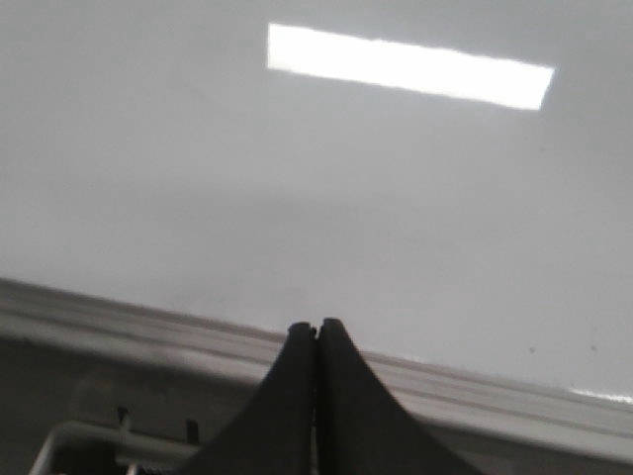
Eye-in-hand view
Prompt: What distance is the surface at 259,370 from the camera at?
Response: 184 millimeters

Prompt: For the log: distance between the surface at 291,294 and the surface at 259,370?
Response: 31 millimeters

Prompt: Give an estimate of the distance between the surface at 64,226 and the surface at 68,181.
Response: 18 millimeters

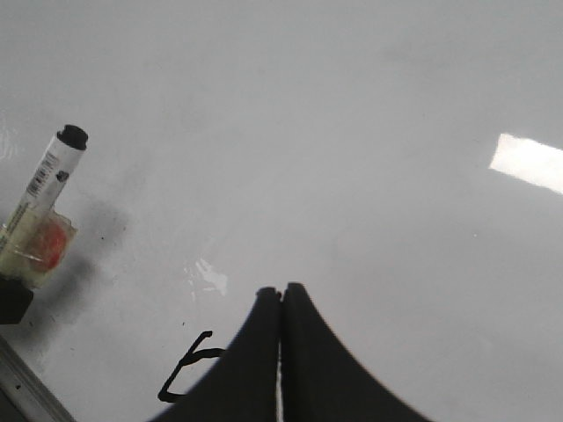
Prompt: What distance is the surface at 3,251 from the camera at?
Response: 244 millimeters

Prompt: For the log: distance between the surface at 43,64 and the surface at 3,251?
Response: 217 millimeters

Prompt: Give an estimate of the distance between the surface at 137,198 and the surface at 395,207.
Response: 178 millimeters

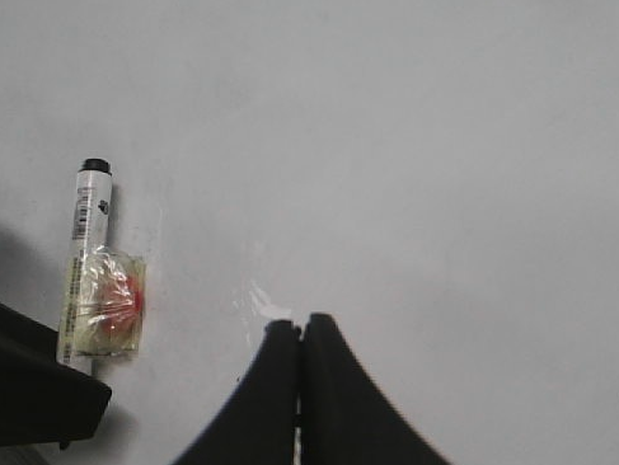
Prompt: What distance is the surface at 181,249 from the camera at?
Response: 303 millimeters

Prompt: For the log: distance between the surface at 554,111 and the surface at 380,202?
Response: 75 millimeters

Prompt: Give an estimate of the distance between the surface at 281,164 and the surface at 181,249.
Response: 66 millimeters

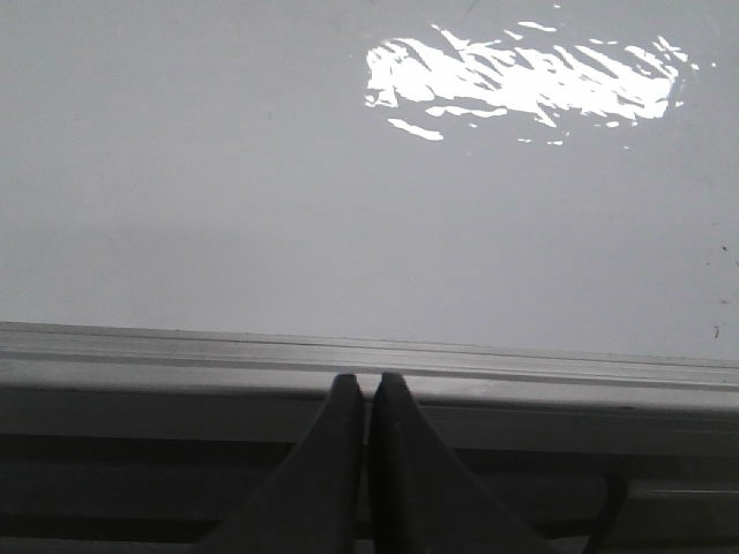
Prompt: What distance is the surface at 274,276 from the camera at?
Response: 188 millimeters

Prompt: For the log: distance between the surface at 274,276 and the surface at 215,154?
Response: 46 millimeters

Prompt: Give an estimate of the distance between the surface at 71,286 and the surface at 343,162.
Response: 96 millimeters

